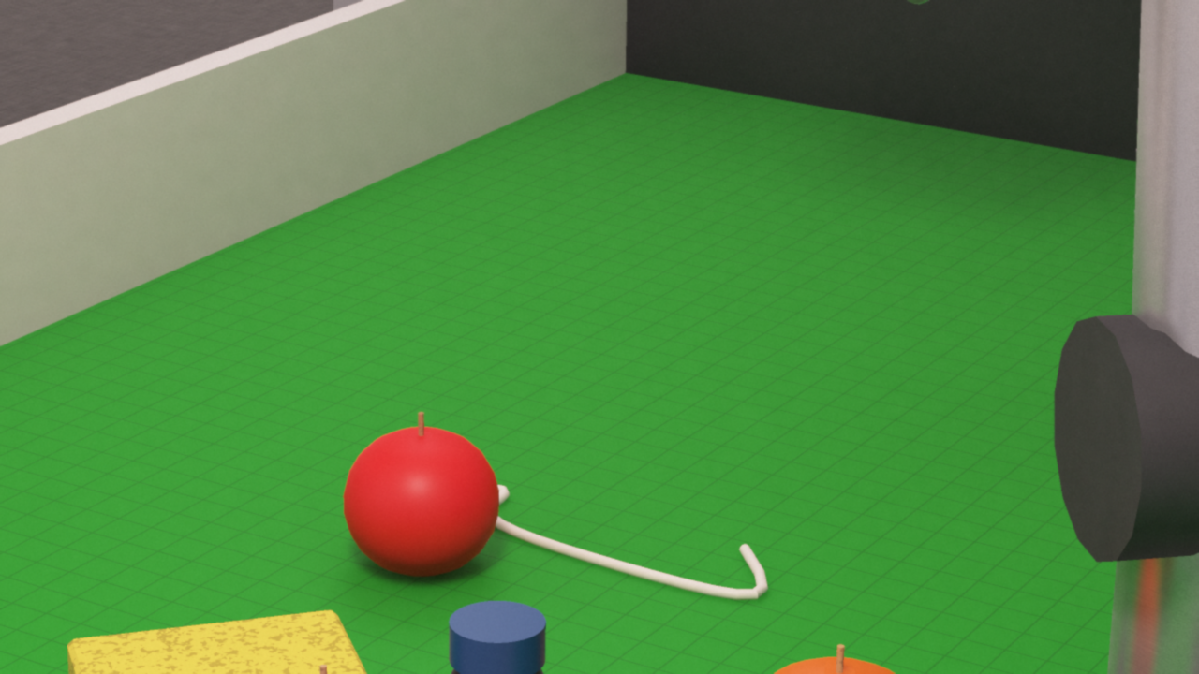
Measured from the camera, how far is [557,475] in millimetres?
1429

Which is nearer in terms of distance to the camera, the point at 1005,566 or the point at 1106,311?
the point at 1005,566

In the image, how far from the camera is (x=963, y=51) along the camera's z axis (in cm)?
195.5

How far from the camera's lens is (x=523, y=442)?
1466mm

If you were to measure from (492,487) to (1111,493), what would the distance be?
0.34 metres

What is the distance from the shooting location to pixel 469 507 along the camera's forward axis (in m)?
1.29

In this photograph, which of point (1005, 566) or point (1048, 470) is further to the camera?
point (1048, 470)

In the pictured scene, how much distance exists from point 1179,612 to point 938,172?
84.5 cm

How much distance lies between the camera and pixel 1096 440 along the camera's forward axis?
1.06 m

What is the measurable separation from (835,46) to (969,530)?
685 mm

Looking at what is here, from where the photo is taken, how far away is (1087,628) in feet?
4.21

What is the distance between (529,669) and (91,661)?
273 millimetres

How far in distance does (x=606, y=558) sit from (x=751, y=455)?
148 mm

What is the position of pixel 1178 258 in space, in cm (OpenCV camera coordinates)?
(19.6, -2.7, 103.4)

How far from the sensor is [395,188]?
6.036ft

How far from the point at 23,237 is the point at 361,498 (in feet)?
1.19

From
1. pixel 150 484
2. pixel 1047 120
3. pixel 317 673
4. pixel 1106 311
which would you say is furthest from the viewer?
pixel 1047 120

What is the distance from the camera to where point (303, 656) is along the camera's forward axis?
115.7cm

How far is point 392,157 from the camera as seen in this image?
73.33 inches

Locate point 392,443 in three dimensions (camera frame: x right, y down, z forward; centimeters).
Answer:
(-8.9, 4.5, 130.5)

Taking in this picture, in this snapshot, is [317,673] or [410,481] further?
[410,481]

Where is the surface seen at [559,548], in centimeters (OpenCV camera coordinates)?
(-1.8, 9.3, 134.3)

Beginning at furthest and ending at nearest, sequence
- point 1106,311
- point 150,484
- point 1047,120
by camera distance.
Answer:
point 1047,120 > point 1106,311 > point 150,484
